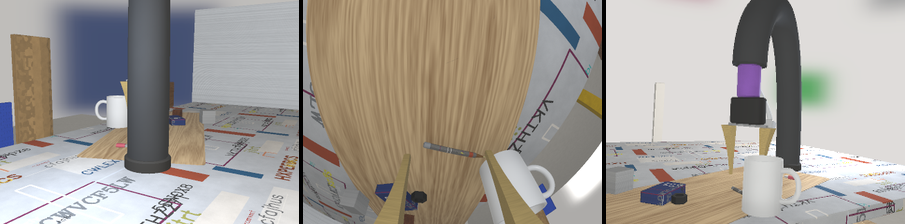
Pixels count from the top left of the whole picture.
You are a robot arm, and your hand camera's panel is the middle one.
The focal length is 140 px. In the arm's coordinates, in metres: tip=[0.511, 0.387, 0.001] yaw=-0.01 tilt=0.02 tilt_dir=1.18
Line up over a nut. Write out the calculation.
Nut: at (418, 196)
Going straight down, the gripper lands at: (446, 135)
Offset right in the picture ≈ -0.049 m
Offset up in the picture ≈ -0.130 m
Picture right, in the arm's axes = (cos(yaw), sin(yaw)) = (cos(-0.01), sin(-0.01)) = (1.000, -0.010)
Picture up, in the arm's axes = (-sin(yaw), cos(yaw)) = (0.010, 1.000)
Move = offset right · picture right + offset up · picture up = -0.049 · (1.000, -0.010) + (-0.130) · (0.010, 1.000) = (-0.050, -0.130) m
New position = tip + move = (0.511, 0.387) + (-0.050, -0.130) = (0.461, 0.257) m
Length of the move = √((-0.050)² + (-0.130)²) = 0.139 m
Lined up before the move (within 0.02 m)? 0.139 ≥ 0.02, so no
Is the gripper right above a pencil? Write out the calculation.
Pencil: at (451, 150)
Going straight down, the gripper lands at: (446, 135)
Offset right in the picture ≈ 0.005 m
Offset up in the picture ≈ -0.019 m
Picture right, in the arm's axes = (cos(yaw), sin(yaw)) = (cos(-0.01), sin(-0.01)) = (1.000, -0.010)
Picture up, in the arm's axes = (-sin(yaw), cos(yaw)) = (0.010, 1.000)
Move = offset right · picture right + offset up · picture up = 0.005 · (1.000, -0.010) + (-0.019) · (0.010, 1.000) = (0.005, -0.019) m
New position = tip + move = (0.511, 0.387) + (0.005, -0.019) = (0.516, 0.368) m
Length of the move = √(0.005² + (-0.019)²) = 0.01965 m
Lined up (within 0.02 m)? 0.01965 < 0.02, so yes
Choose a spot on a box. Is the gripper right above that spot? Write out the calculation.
Box: at (385, 192)
Going straight down, the gripper lands at: (446, 135)
Offset right in the picture ≈ -0.103 m
Offset up in the picture ≈ -0.109 m
Picture right, in the arm's axes = (cos(yaw), sin(yaw)) = (cos(-0.01), sin(-0.01)) = (1.000, -0.010)
Picture up, in the arm's axes = (-sin(yaw), cos(yaw)) = (0.010, 1.000)
Move = offset right · picture right + offset up · picture up = -0.103 · (1.000, -0.010) + (-0.109) · (0.010, 1.000) = (-0.104, -0.108) m
New position = tip + move = (0.511, 0.387) + (-0.104, -0.108) = (0.407, 0.279) m
Length of the move = √((-0.104)² + (-0.108)²) = 0.150 m
Lined up (within 0.02 m)? 0.150 ≥ 0.02, so no
